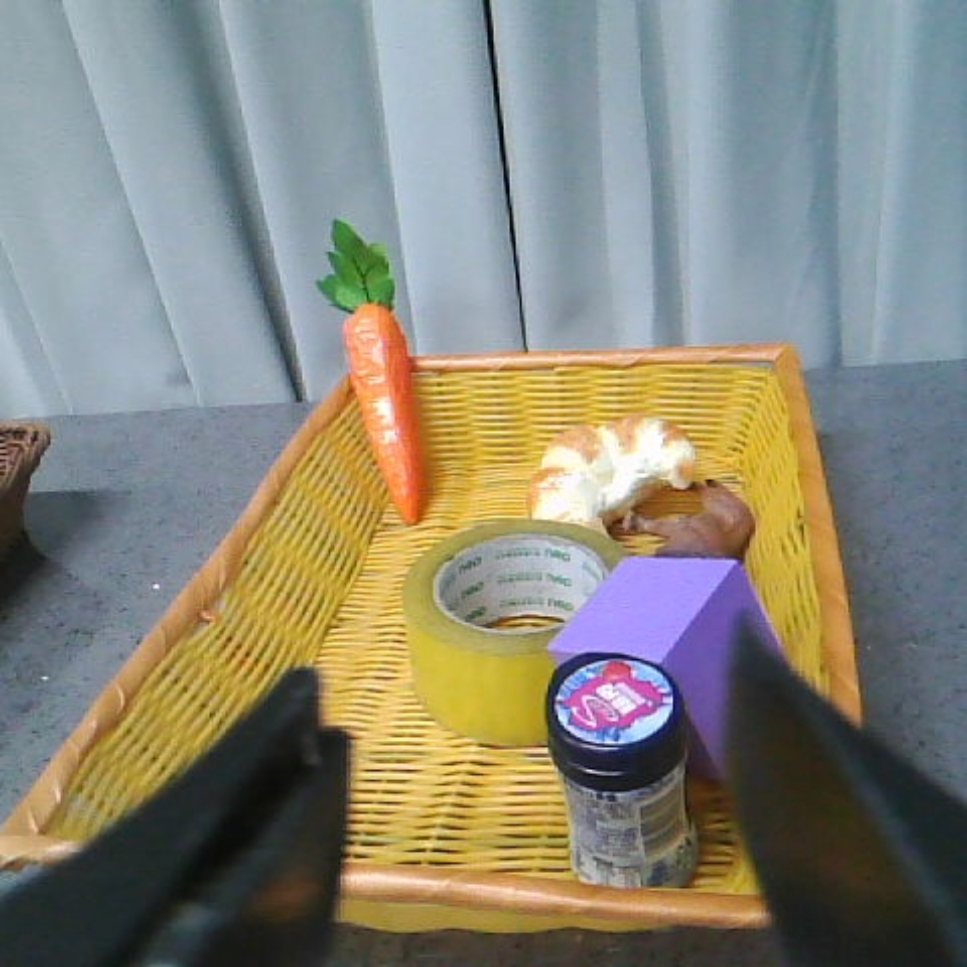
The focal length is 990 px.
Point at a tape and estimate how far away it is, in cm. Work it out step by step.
Location: (496, 579)
Endpoints: (447, 726), (534, 522)
Size in the image = √((534 − 447)² + (726 − 522)²) = 222 px
Actual size ≈ 11.1 cm
Distance from the camera = focal length × actual size / size in the image = 990 × 11.1 / 222 = 49.5 cm
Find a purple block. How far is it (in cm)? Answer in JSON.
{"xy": [669, 613], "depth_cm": 37.9}
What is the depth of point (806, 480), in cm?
47.9
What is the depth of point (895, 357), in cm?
75.0
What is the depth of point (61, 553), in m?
0.64
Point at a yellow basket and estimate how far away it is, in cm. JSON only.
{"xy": [456, 837], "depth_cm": 39.4}
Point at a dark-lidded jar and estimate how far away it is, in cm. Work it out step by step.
Location: (617, 714)
Endpoints: (561, 776), (684, 764)
Size in the image = √((684 − 561)² + (776 − 764)²) = 124 px
Actual size ≈ 4.1 cm
Distance from the camera = focal length × actual size / size in the image = 990 × 4.1 / 124 = 32.7 cm
